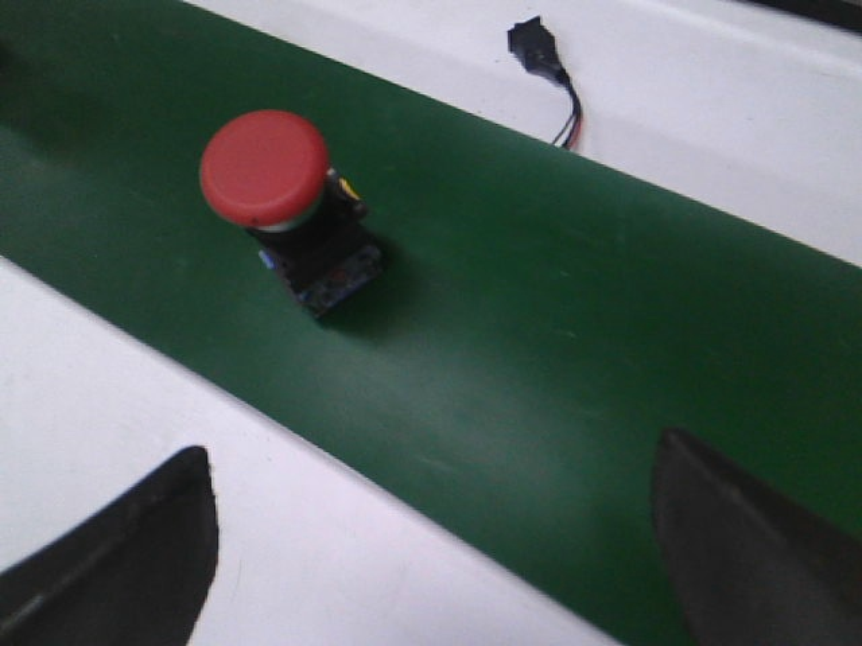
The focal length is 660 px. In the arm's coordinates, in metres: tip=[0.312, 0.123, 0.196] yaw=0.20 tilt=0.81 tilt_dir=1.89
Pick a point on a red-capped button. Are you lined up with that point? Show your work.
Red-capped button: pixel (264, 164)
Going straight down, the gripper lands at: (481, 549)
Error right in the image ~ -0.048 m
Error up in the image ~ 0.094 m
Image right, in the arm's axes = (cos(yaw), sin(yaw)) = (cos(0.20), sin(0.20)) = (0.980, 0.199)
Image up, in the arm's axes = (-sin(yaw), cos(yaw)) = (-0.199, 0.980)
Move = error right * image right + error up * image up = -0.048 * (0.980, 0.199) + 0.094 * (-0.199, 0.980) = (-0.066, 0.083) m
New position = tip + move = (0.312, 0.123) + (-0.066, 0.083) = (0.246, 0.206) m
Distance to move = sqrt((-0.066)**2 + 0.083**2) = 0.106 m
Lined up (within 0.02 m)? 0.106 >= 0.02, so no
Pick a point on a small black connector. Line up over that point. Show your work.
Small black connector: pixel (531, 41)
Going straight down, the gripper lands at: (481, 549)
Error right in the image ~ 0.040 m
Error up in the image ~ 0.260 m
Image right, in the arm's axes = (cos(yaw), sin(yaw)) = (cos(0.20), sin(0.20)) = (0.980, 0.199)
Image up, in the arm's axes = (-sin(yaw), cos(yaw)) = (-0.199, 0.980)
Move = error right * image right + error up * image up = 0.040 * (0.980, 0.199) + 0.260 * (-0.199, 0.980) = (-0.013, 0.263) m
New position = tip + move = (0.312, 0.123) + (-0.013, 0.263) = (0.299, 0.386) m
Distance to move = sqrt((-0.013)**2 + 0.263**2) = 0.263 m
Lined up already (within 0.02 m)? 0.263 >= 0.02, so no
